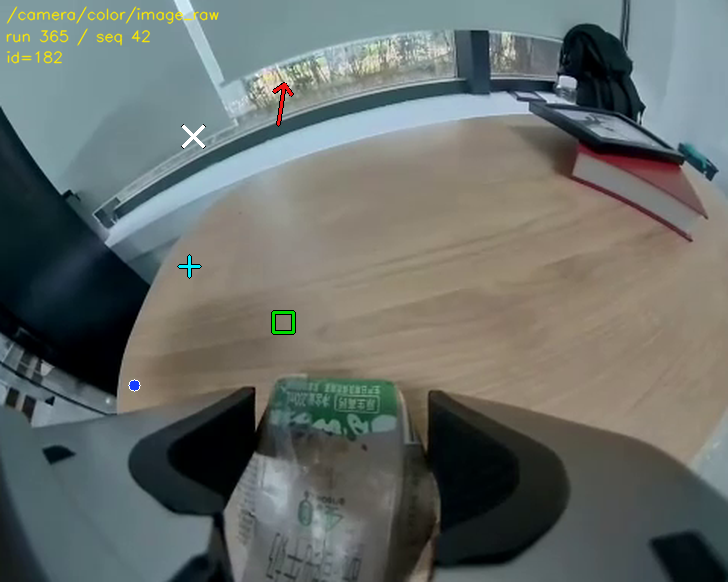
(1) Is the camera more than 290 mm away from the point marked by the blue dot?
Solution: no
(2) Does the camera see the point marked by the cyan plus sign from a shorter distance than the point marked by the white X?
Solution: yes
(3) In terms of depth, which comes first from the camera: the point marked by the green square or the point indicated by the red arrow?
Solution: point marked by the green square
